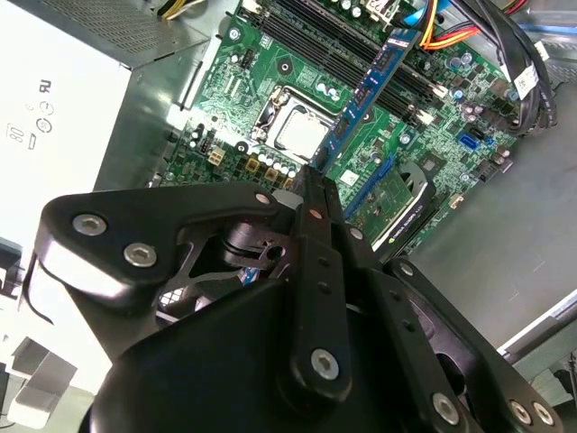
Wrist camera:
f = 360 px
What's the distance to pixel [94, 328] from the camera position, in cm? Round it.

7cm

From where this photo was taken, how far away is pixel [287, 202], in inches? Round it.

5in

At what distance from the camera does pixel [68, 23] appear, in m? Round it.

0.14m

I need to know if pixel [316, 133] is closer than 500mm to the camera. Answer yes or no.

yes

